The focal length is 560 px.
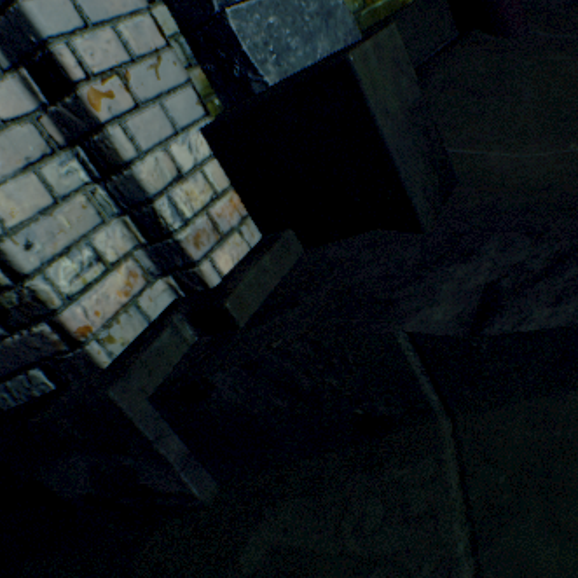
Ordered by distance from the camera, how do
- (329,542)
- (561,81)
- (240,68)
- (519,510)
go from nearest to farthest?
1. (519,510)
2. (329,542)
3. (240,68)
4. (561,81)

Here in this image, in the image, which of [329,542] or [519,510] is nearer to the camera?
[519,510]

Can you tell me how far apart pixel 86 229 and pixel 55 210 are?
82 mm

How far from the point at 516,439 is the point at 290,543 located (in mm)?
521

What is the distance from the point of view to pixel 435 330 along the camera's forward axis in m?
1.09

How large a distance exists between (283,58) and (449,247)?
2.81ft

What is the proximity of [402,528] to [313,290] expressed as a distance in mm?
585

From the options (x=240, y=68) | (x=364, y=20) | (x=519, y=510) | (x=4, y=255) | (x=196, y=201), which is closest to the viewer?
(x=519, y=510)

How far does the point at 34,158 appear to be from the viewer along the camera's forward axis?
1.39 m

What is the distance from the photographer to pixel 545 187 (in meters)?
1.51

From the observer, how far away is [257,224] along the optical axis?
169cm

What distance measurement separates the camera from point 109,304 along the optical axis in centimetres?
144

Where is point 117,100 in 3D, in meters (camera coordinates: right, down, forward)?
(-0.39, -0.43, 1.41)

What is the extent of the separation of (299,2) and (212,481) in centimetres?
153

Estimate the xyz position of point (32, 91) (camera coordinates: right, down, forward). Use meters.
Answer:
(-0.57, -0.44, 1.40)

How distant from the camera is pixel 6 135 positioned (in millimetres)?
1347

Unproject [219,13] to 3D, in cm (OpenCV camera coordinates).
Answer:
(-18, -77, 169)

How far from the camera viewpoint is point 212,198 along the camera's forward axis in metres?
1.58

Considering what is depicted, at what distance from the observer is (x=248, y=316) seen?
1419mm

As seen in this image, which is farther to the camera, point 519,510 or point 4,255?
point 4,255

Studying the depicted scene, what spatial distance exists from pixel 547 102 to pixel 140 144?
153 centimetres

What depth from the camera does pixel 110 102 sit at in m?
1.39

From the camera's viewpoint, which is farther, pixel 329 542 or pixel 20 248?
pixel 20 248
